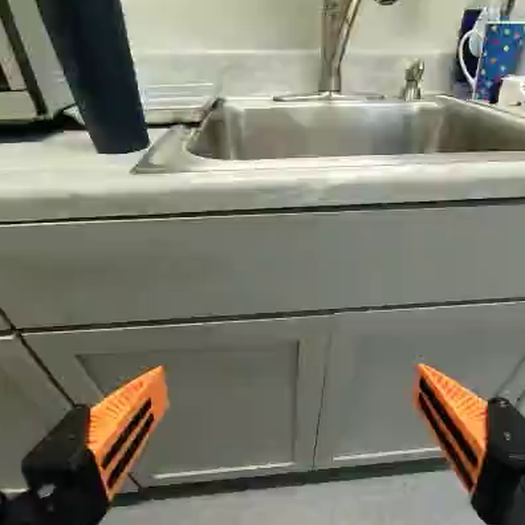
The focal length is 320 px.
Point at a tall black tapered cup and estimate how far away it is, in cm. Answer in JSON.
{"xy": [97, 66], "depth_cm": 35.2}
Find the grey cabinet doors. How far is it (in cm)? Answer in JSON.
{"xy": [203, 391], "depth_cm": 53.5}
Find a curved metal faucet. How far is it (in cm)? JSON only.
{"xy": [340, 33], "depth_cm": 62.6}
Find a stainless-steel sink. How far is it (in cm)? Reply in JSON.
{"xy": [329, 130], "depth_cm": 72.9}
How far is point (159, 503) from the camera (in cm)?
82.7
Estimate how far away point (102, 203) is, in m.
0.339
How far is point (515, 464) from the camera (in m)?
0.109
